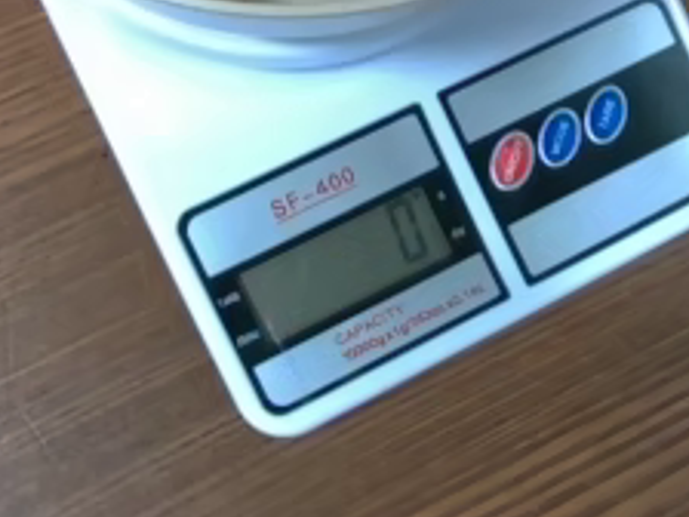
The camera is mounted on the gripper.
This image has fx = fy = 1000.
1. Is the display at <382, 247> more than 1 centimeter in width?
Yes.
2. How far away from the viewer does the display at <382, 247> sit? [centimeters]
Roughly 25.4 centimeters from the viewpoint.
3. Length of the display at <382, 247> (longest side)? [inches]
Approximately 2.0 inches.
